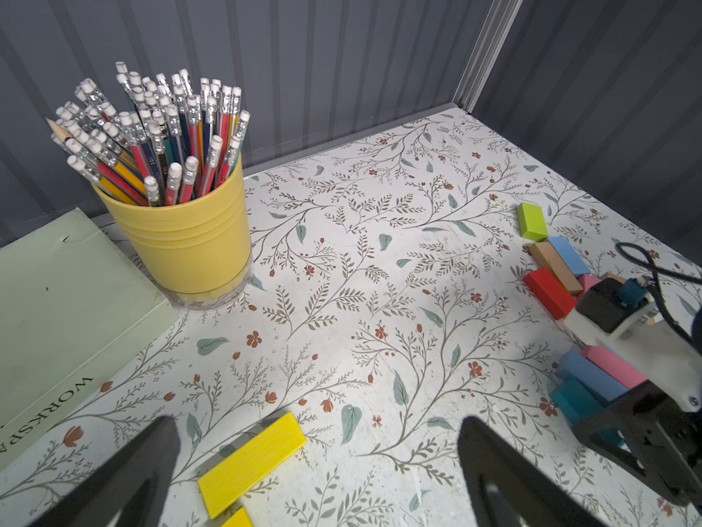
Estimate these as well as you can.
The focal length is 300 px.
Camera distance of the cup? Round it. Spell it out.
twenty-four centimetres
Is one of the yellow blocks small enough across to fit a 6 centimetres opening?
yep
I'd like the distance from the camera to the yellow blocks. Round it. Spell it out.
twenty-five centimetres
